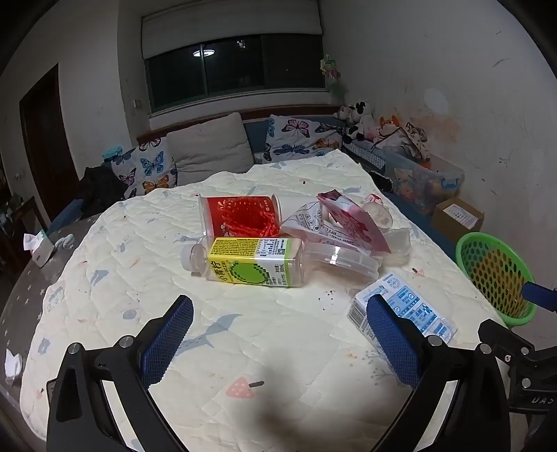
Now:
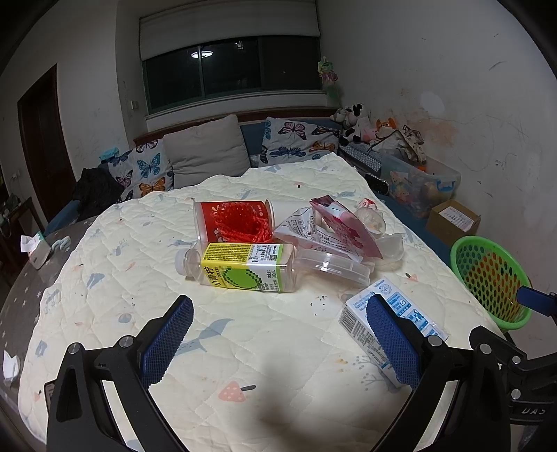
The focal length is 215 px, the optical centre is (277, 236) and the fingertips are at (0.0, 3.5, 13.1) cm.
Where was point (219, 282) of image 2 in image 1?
[226, 277]
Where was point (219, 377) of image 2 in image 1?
[228, 373]
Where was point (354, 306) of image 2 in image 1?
[364, 300]
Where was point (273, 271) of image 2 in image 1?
[281, 265]
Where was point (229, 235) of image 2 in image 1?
[236, 229]
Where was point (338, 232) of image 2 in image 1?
[345, 226]
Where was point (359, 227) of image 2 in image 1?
[368, 220]
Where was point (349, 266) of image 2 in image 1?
[358, 259]
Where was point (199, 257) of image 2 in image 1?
[205, 252]
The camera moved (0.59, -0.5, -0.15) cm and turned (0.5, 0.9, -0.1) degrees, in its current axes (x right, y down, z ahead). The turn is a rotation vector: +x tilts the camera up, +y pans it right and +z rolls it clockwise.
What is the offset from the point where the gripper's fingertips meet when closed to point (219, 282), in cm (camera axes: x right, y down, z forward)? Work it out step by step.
Same point in image 1: (226, 277)
Lens distortion: small
Without the rotation = (226, 277) rotated by (-0.5, -0.9, 0.1) degrees = (222, 279)
Shift in x = 222 - 219 = 3 px, too small to triangulate
Depth: about 26.8 cm
Right of the camera: about -7.6 cm
Down from the camera: about 5.9 cm
From the fingertips = (right, down, depth) - fingertips = (-7.6, 5.9, 26.8) - (0.0, 3.5, 13.1) = (-7.6, 2.4, 13.7) cm
Would the fingertips close on that exact spot? no
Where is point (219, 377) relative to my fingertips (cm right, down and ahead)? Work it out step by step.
Same point in image 1: (228, 373)
Lens distortion: too large to triangulate
Depth: about 17.9 cm
Right of the camera: about -5.9 cm
Down from the camera: about 14.4 cm
From the fingertips = (right, down, depth) - fingertips = (-5.9, 14.4, 17.9) - (0.0, 3.5, 13.1) = (-5.9, 10.9, 4.8) cm
Would the fingertips close on that exact spot? no
